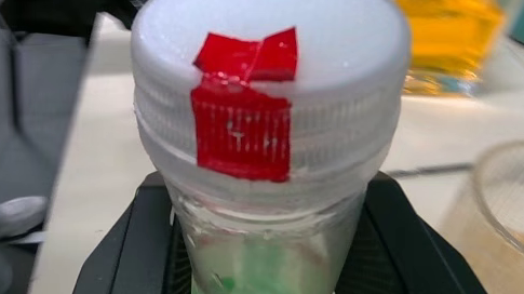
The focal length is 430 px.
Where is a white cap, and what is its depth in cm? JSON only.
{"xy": [352, 34], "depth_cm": 5.9}
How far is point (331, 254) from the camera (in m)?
0.069
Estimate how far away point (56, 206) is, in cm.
27.5
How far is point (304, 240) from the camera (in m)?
0.064
